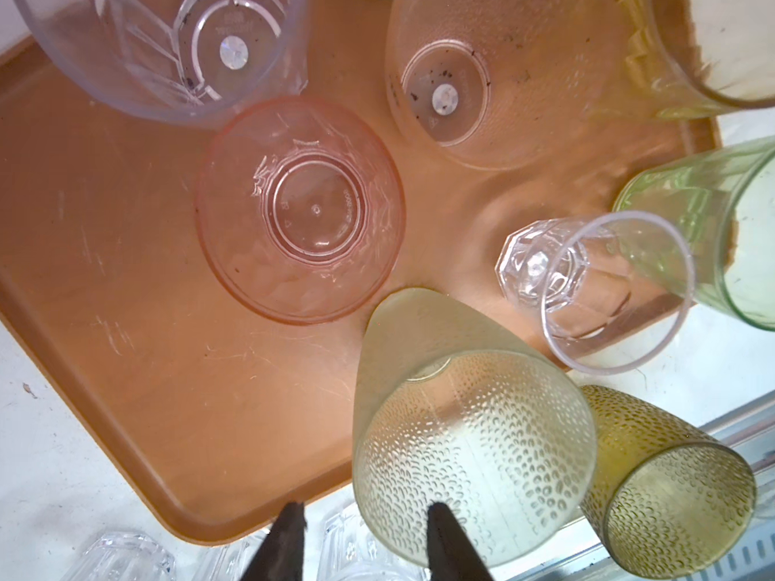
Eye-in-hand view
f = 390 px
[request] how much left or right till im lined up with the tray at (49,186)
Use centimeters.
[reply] Left 16.2cm.
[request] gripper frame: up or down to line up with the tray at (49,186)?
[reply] Up.
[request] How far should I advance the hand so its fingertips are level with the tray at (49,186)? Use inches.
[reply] 5.8in.
